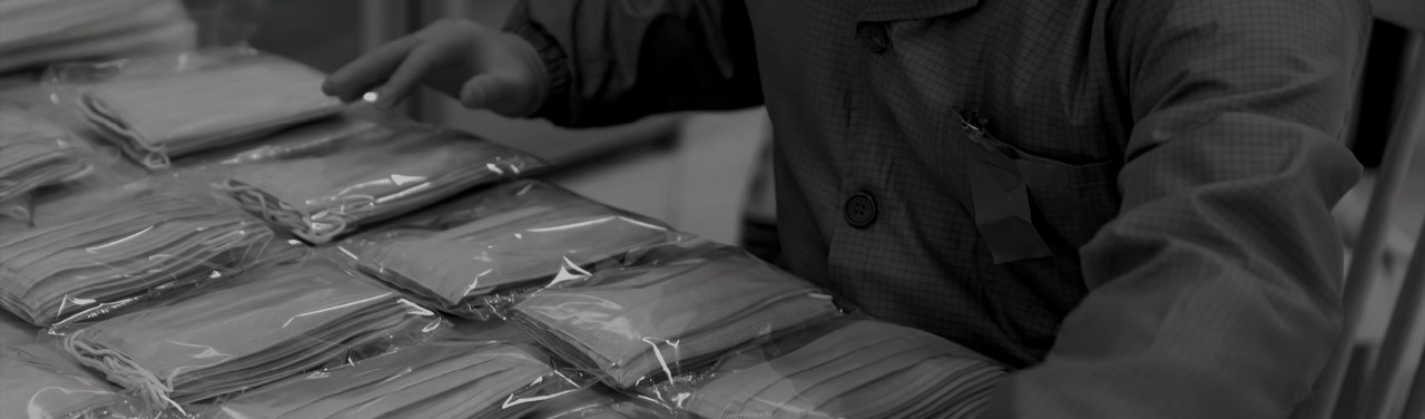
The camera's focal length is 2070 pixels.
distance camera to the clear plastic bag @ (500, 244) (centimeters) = 127
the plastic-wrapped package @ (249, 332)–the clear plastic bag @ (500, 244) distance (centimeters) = 18
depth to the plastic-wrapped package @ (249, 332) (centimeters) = 116
